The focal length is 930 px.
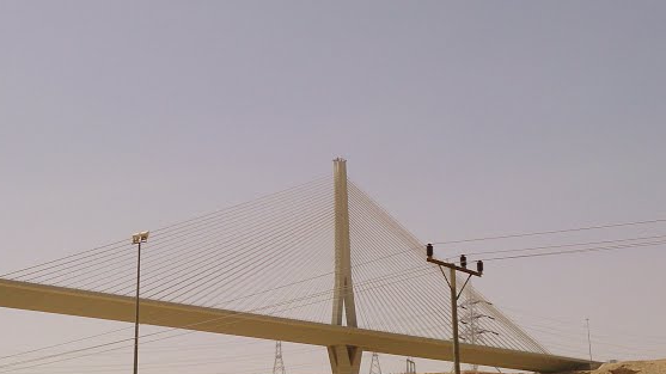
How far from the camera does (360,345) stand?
69.3m

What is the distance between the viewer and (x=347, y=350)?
224ft

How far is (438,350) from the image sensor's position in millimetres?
75333

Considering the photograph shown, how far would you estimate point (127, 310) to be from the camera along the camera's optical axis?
200ft

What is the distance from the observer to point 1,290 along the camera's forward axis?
55.8 metres

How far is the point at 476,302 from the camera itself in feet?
249

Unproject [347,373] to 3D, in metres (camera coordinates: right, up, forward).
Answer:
(1.04, -13.64, 67.92)

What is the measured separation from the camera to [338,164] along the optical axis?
231ft

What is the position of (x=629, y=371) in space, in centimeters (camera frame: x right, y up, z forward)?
(2427, -1524, 7895)

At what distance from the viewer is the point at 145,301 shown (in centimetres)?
5932

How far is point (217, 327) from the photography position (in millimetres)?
64987
